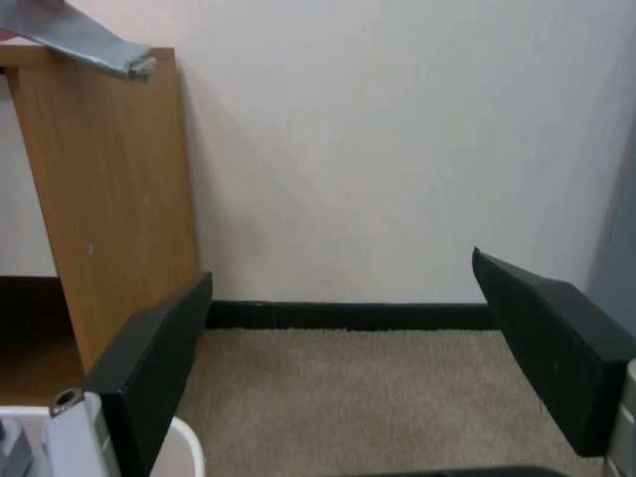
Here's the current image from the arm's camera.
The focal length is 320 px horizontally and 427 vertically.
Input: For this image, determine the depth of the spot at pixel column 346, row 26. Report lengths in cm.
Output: 54.8 centimeters
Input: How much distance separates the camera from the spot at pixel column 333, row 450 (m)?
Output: 0.532 meters
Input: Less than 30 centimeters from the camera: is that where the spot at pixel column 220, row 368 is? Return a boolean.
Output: false
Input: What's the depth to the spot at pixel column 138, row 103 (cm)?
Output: 43.8 centimeters
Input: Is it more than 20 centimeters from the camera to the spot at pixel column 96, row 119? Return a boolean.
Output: true
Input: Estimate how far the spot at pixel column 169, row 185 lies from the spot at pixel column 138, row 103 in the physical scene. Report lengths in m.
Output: 0.125 meters
